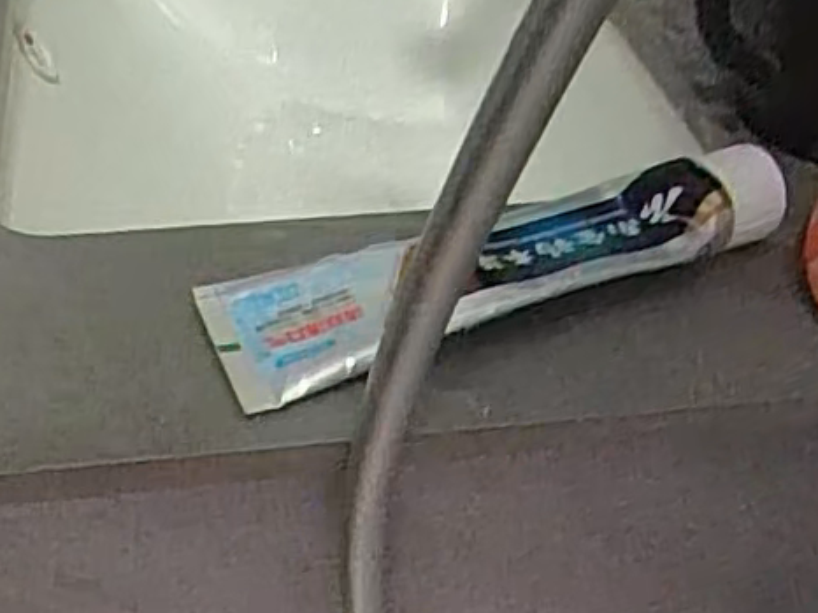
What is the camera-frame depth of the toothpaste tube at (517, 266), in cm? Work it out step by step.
Edge pixels: (215, 352), (787, 201)
Real span parallel to the image plane ≈ 18.6 cm
Span in pixels = √((787 − 215)² + (352 − 201)²) = 592 px
Focal length ≈ 1040 px
Depth = focal length × real span / span in pixels = 1040 × 18.6 / 592 = 32.7 cm
